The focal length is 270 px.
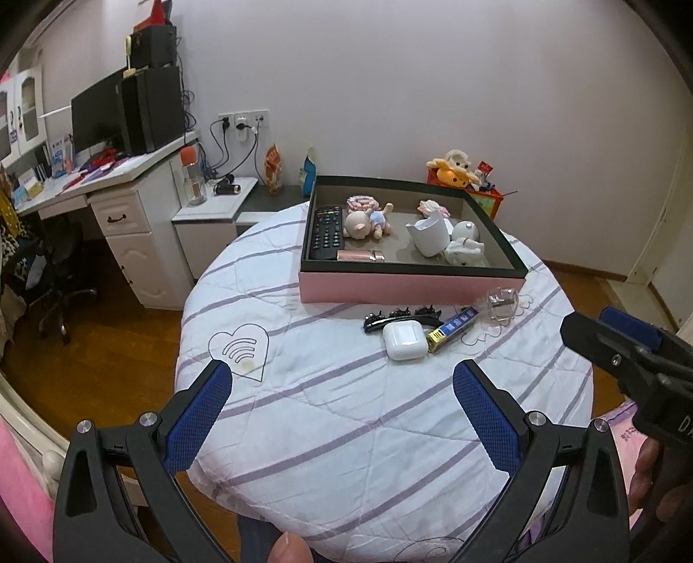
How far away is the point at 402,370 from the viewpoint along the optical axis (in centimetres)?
24.4

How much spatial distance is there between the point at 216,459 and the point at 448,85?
54.87 inches

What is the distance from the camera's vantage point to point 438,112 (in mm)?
979

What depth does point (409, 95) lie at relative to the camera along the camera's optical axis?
93.4cm

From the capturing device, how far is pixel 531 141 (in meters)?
0.992

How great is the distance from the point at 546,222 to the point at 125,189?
2.205m

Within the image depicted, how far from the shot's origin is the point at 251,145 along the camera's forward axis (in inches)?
43.33

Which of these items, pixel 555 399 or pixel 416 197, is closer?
pixel 555 399

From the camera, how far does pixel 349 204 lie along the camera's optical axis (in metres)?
0.426

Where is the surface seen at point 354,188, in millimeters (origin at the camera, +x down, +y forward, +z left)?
(-167, 442, -25)

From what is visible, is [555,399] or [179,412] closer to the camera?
[179,412]

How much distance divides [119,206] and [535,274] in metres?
1.231

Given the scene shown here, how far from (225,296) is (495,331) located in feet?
1.069

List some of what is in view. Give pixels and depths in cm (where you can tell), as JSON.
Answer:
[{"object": "pig doll", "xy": [362, 223], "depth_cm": 35.7}, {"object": "clear bottle", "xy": [501, 303]}, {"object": "blue-gold stick", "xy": [453, 329], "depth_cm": 26.1}, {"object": "monitor", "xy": [99, 112]}, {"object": "rose-gold tube", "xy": [361, 256], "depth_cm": 28.9}, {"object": "remote", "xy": [326, 232], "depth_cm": 36.7}]

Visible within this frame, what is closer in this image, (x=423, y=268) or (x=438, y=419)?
(x=438, y=419)

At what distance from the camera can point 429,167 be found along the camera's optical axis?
102.6cm

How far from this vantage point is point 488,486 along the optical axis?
0.499 feet

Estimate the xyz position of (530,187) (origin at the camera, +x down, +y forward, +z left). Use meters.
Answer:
(-0.564, 1.178, -1.103)
